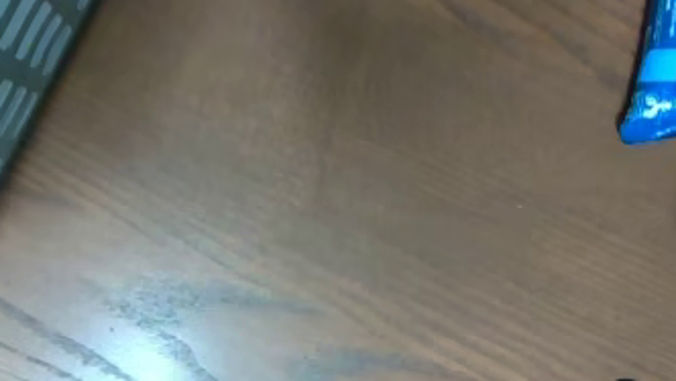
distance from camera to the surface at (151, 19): 0.37 metres.
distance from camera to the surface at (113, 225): 0.36 metres.
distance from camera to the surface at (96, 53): 0.36 metres.
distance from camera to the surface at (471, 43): 0.39 metres.
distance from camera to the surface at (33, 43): 0.28 metres.
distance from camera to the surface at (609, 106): 0.39 metres.
